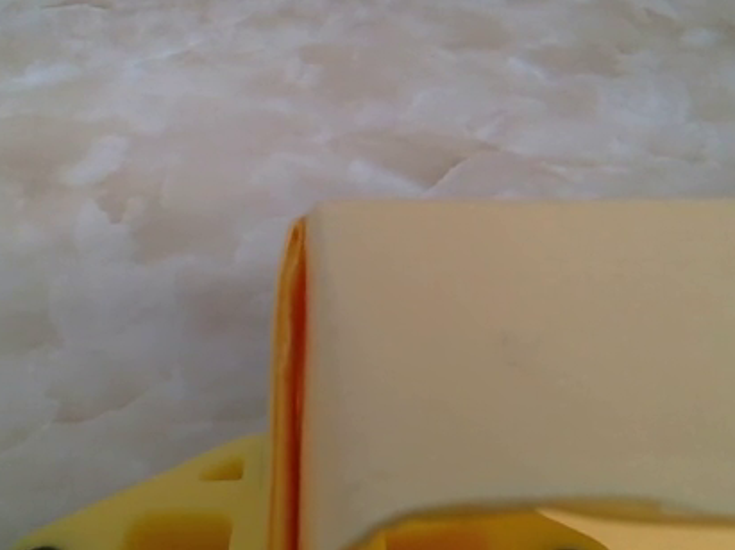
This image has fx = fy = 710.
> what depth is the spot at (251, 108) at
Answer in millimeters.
Around 239 millimeters.
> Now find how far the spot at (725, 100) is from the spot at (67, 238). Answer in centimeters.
approx 23.0 centimeters
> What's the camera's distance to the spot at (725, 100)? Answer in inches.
About 10.2 inches.
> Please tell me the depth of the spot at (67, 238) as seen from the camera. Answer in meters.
Depth: 0.194 meters.
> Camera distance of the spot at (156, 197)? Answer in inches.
Estimated at 8.2 inches.
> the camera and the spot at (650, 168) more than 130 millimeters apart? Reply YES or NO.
YES.
